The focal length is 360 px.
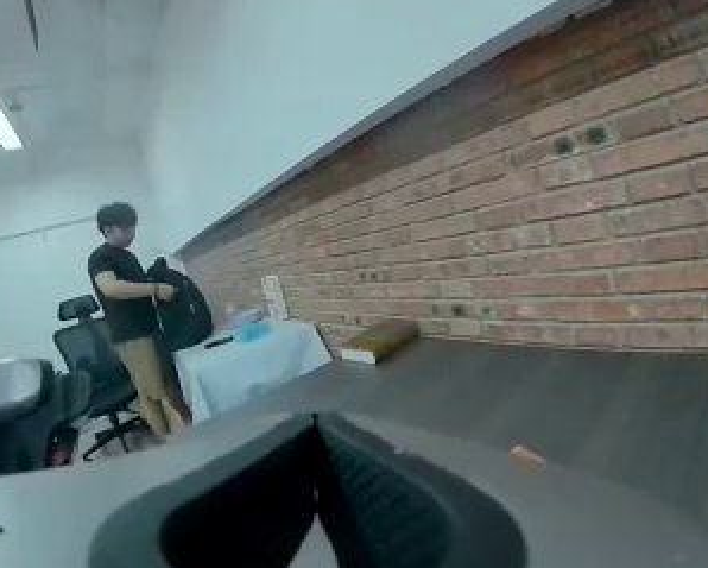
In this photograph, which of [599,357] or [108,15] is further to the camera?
[108,15]

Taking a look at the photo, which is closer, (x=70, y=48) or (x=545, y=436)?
(x=545, y=436)

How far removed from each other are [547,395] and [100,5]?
3099 mm

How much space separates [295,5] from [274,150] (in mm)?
537

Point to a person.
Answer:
(129,319)

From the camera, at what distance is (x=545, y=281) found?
77.8 cm

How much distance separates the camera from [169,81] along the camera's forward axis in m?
2.23

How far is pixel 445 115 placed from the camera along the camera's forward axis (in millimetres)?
829

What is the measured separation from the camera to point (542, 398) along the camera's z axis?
24.96 inches

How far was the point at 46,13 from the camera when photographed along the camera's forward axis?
1.47 meters

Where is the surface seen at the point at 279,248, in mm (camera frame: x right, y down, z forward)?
(-385, -181, 1808)

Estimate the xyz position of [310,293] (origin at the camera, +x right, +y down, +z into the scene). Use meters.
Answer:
(-0.207, 0.047, 1.684)

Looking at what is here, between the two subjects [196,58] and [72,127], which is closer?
[196,58]

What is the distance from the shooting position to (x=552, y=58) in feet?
1.93

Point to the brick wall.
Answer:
(697, 188)

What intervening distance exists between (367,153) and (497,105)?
46.4cm

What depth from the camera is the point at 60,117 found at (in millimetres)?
2758

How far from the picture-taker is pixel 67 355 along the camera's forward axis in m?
2.28

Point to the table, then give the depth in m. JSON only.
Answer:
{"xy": [628, 436], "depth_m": 0.458}

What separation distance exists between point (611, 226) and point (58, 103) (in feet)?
13.69
